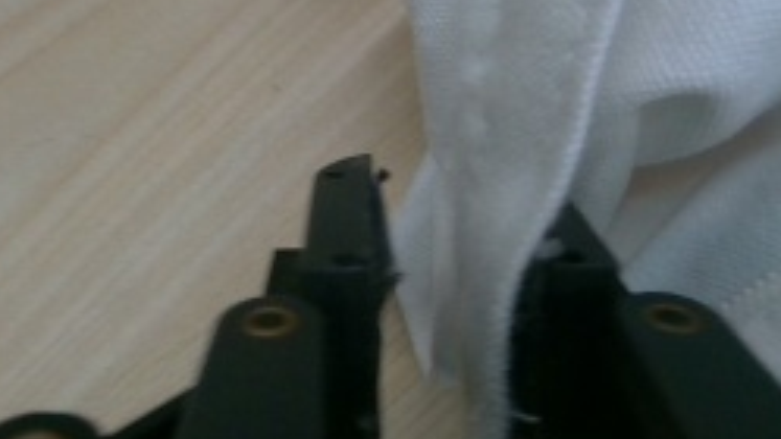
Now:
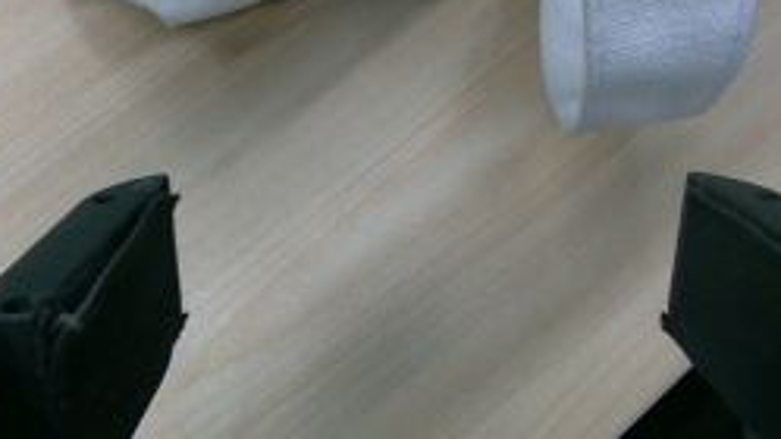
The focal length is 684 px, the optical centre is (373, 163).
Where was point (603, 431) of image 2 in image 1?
out of view
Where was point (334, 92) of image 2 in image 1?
hidden
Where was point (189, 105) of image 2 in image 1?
hidden
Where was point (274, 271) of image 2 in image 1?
out of view
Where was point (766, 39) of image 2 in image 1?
out of view
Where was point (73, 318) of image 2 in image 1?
on the gripper
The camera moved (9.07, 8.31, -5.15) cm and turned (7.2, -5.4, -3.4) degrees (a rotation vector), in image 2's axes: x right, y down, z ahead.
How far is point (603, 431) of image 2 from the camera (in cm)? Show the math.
Match in image 1: out of view, so can't triangulate
Estimated depth ≈ 14.7 cm
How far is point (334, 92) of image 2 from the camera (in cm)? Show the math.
Match in image 1: hidden, so can't triangulate
Estimated depth ≈ 17.7 cm
